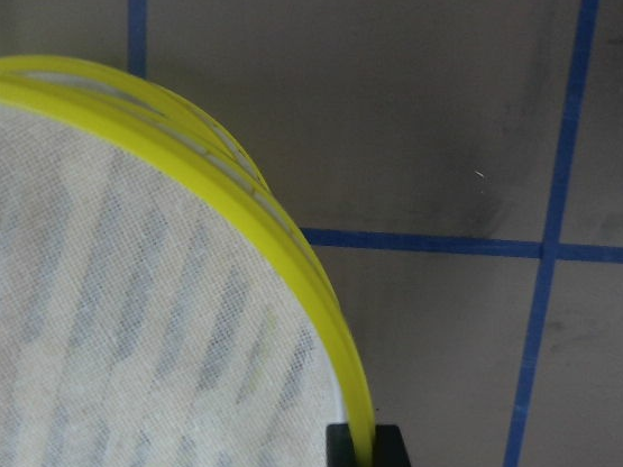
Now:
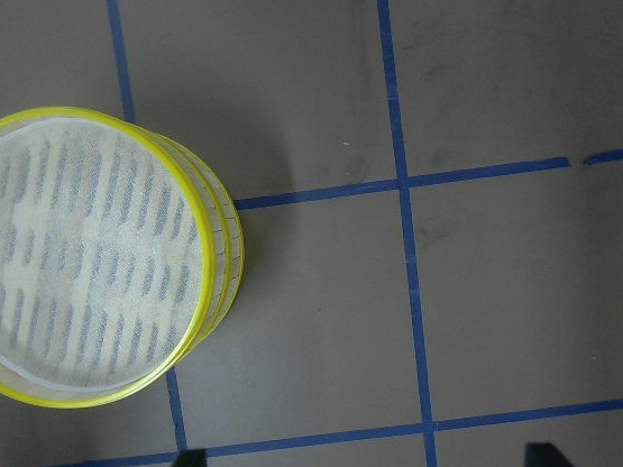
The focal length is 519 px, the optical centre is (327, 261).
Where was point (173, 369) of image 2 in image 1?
hidden
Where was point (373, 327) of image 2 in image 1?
[449, 445]
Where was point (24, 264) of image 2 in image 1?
out of view
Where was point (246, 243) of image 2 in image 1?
hidden
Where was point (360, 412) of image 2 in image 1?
out of view
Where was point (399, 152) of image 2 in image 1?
[556, 203]
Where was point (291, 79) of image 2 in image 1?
[419, 50]
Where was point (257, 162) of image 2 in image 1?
[334, 173]
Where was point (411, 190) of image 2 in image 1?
[558, 263]
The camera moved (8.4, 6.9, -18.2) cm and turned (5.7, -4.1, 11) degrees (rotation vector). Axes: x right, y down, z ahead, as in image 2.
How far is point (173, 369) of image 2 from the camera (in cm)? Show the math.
Same point in image 1: hidden, so can't triangulate
Depth by eye: about 51.0 cm
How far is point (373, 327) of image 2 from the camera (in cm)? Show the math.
Same point in image 1: (449, 445)
Lens distortion: small
Corrected for the turn = (449, 445) rotated by (-5.7, 4.1, -11) degrees = (535, 478)
Parallax in x = 535 - 373 = 162 px
Pixels from centre = 535 - 327 = 208 px
Depth = (focal length * move right - pixels from centre * move ahead) / parallax = (519 * 8.4 - 208 * (-18.2)) / 162 = (4359.6 - (-3785.6)) / 162 = 8145.2 / 162 = 50.3 cm
